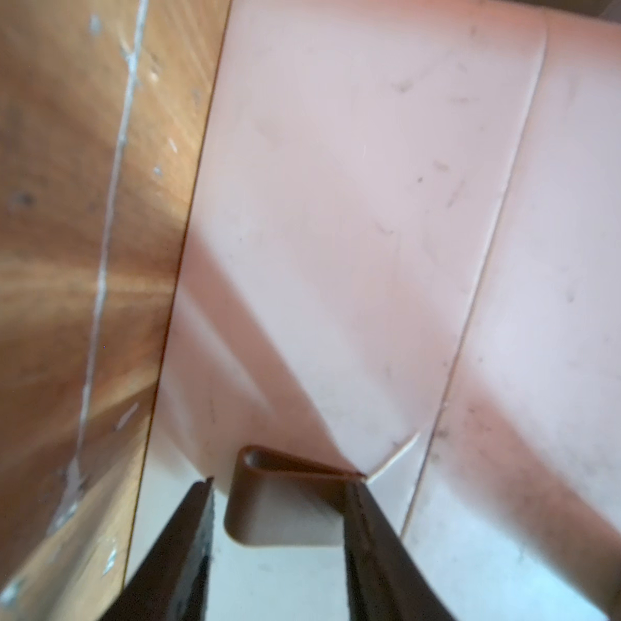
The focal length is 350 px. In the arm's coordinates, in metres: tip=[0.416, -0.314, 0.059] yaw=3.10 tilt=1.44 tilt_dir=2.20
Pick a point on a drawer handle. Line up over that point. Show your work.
Drawer handle: at (282, 518)
Spot straight below the gripper: (272, 497)
Offset right in the image ≈ -0.001 m
Offset up in the image ≈ 0.008 m (measured parallel to the ground, though from here the point appears below the landing spot)
Image right, in the arm's axes = (cos(yaw), sin(yaw)) = (cos(3.10), sin(3.10)) = (-0.999, 0.042)
Image up, in the arm's axes = (-sin(yaw), cos(yaw)) = (-0.042, -0.999)
Move = offset right × image right + offset up × image up = -0.001 × (-0.999, 0.042) + 0.008 × (-0.042, -0.999) = (0.001, -0.008) m
New position = tip + move = (0.416, -0.314) + (0.001, -0.008) = (0.417, -0.322) m
Distance to move = √(0.001² + (-0.008)²) = 0.008 m
Already lined up (within 0.02 m)? 0.008 < 0.02, so yes
